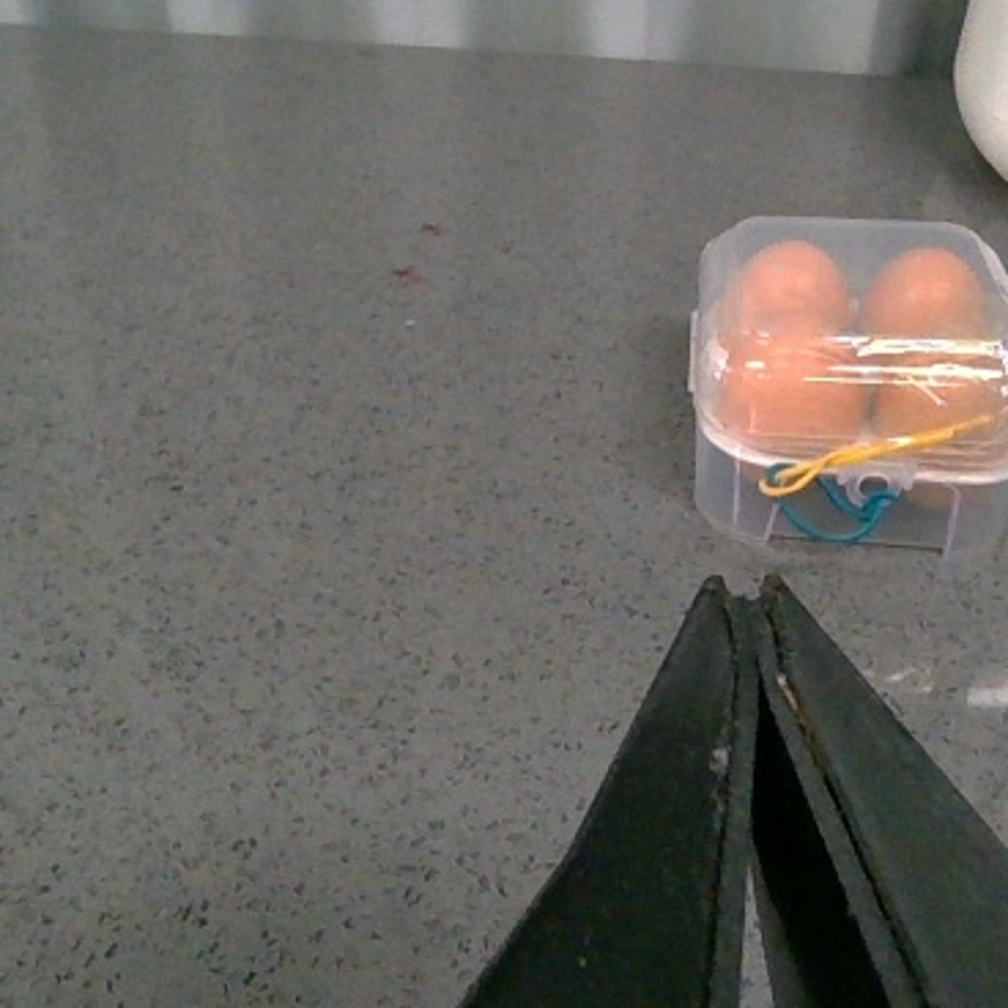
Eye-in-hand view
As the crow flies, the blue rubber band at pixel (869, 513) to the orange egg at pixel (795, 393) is 1.7 inches.
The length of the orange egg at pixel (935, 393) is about 1.4 inches.
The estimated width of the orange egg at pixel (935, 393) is 0.8 inches.
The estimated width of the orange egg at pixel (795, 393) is 1.6 inches.
